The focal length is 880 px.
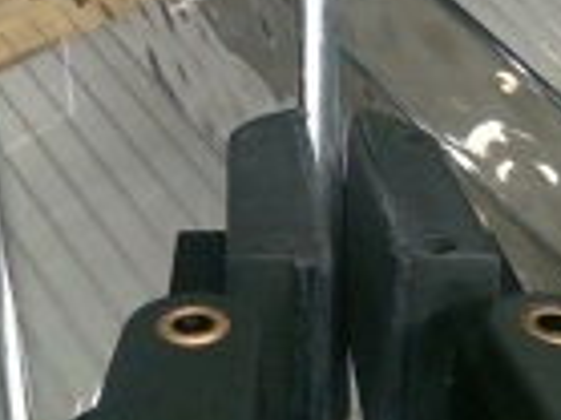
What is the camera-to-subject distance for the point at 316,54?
3.98 inches

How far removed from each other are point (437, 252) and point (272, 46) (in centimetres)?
12.3

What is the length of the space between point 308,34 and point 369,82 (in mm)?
71

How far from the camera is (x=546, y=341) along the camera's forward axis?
7.0cm

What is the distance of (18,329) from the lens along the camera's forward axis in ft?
0.698

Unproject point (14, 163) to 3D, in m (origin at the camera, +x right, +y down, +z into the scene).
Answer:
(-0.073, -0.013, 0.235)

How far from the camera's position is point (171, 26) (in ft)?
0.760

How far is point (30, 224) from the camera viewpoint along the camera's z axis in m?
0.227

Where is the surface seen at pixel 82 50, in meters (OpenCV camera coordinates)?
(-0.059, -0.048, 0.257)

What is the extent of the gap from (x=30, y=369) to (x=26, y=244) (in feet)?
0.109

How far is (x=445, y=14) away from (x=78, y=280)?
0.362 feet

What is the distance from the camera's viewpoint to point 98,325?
0.216 metres

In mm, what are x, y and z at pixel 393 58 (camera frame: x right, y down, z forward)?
(26, -36, 204)

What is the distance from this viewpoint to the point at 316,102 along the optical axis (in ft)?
0.324

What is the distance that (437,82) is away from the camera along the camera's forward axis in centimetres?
19.5

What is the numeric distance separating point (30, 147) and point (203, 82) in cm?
5.2

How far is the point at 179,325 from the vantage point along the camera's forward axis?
0.237 feet
